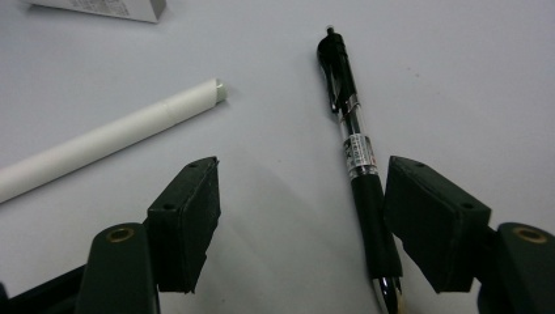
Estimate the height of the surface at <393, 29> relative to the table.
Around 0.0 inches
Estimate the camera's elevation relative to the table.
Around 4.5 inches
